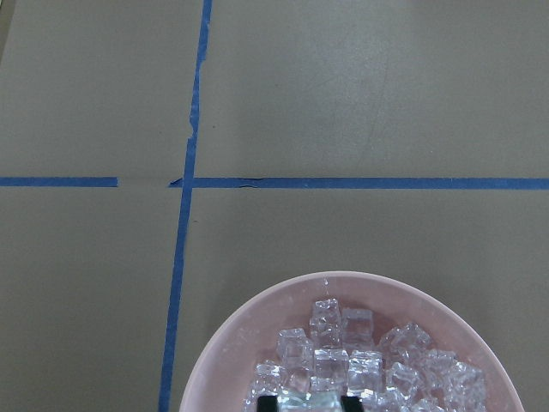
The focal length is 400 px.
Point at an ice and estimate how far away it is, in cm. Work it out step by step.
Position in the image: (324, 322)
Edge pixels: (325, 300), (325, 347)
Size in pixels = 347 - 300 = 47 px
Real size ≈ 3.6 cm
Depth = focal length * real size / size in pixels = 400 * 3.6 / 47 = 30.6 cm
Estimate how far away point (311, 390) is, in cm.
28.5
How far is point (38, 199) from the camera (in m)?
0.401
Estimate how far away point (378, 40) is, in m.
0.396
